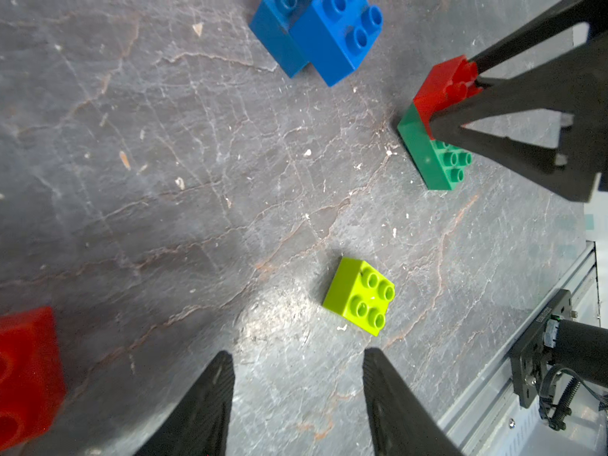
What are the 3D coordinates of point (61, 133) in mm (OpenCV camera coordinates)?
(-88, -32, 89)

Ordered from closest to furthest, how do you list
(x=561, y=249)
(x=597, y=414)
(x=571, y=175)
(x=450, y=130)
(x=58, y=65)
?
(x=58, y=65)
(x=571, y=175)
(x=450, y=130)
(x=561, y=249)
(x=597, y=414)

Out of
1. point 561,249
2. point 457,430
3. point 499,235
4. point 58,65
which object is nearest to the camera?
point 58,65

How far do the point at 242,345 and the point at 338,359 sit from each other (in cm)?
6.6

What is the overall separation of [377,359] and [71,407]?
112mm

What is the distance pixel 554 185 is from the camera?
0.135m

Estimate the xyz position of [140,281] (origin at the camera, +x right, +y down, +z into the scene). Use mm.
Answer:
(-68, 20, 103)

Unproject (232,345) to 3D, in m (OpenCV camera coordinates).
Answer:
(-0.035, 0.054, 0.125)

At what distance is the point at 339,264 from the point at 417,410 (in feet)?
0.310

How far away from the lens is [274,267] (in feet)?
0.449

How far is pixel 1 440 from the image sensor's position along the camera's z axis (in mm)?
67

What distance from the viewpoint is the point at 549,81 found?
0.351 feet

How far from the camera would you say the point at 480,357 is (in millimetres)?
265

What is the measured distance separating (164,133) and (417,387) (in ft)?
0.783

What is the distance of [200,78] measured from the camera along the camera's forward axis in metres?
0.115

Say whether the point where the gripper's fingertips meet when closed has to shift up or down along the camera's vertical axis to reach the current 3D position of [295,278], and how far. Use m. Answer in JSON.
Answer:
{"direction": "up", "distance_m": 0.022}

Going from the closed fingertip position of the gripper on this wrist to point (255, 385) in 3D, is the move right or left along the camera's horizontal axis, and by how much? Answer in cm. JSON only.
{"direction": "left", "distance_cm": 2.2}

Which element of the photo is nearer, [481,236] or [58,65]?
[58,65]

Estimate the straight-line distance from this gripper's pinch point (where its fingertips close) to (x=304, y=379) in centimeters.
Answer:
6.1

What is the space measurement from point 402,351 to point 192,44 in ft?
0.731

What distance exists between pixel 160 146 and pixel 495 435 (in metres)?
0.392

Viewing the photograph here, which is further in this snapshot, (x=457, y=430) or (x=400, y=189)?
(x=457, y=430)

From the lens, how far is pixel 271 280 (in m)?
0.136

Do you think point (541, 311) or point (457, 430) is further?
point (541, 311)

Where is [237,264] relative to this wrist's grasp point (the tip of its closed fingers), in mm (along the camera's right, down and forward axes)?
(-30, -31, 29)

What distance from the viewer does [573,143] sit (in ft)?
0.369

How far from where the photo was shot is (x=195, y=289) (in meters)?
0.115
